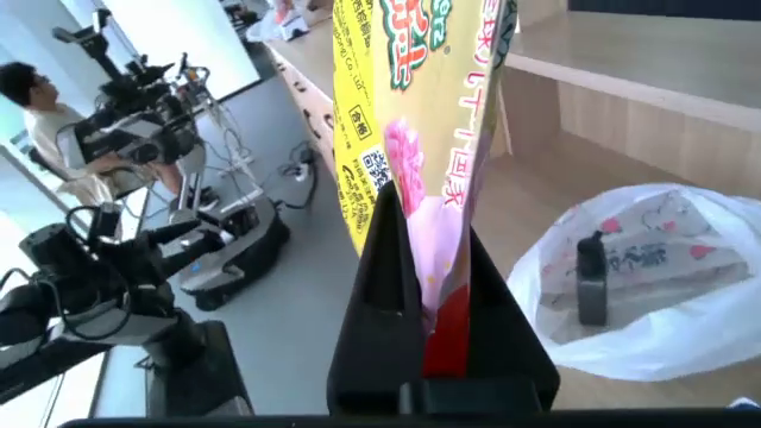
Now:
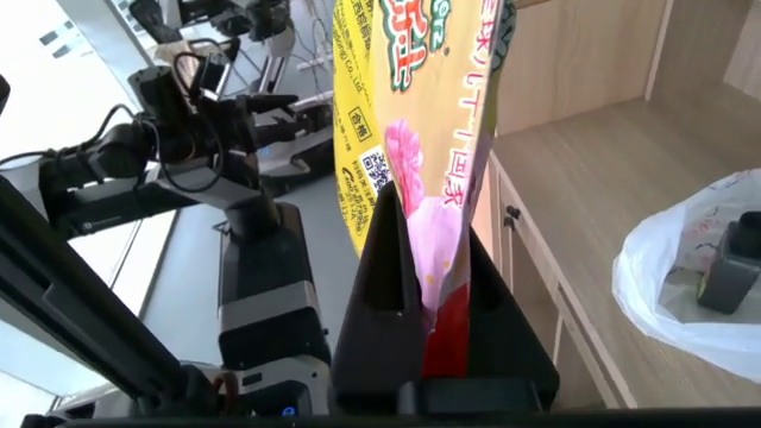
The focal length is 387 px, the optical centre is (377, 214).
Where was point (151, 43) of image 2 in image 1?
[57, 182]
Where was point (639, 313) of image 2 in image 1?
hidden
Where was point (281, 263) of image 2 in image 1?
[210, 384]
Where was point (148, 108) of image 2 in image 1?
[43, 267]
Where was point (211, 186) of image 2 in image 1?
[122, 326]
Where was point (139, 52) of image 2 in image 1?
[44, 194]
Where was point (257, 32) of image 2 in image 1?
[165, 157]
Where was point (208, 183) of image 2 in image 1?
[119, 324]
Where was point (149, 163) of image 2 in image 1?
[51, 320]
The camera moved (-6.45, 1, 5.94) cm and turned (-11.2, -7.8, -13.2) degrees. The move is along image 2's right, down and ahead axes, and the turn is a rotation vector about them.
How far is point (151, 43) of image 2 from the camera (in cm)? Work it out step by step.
In image 1: (57, 182)
Lens distortion: small
Corrected for the turn = (57, 182) rotated by (11.2, 7.8, 13.2) degrees = (146, 46)
Shift in x = 146 - 151 = -5 px, too small to triangulate
Estimated depth ≈ 258.0 cm
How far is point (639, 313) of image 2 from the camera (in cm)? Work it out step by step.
In image 1: hidden, so can't triangulate
Estimated depth ≈ 41.6 cm
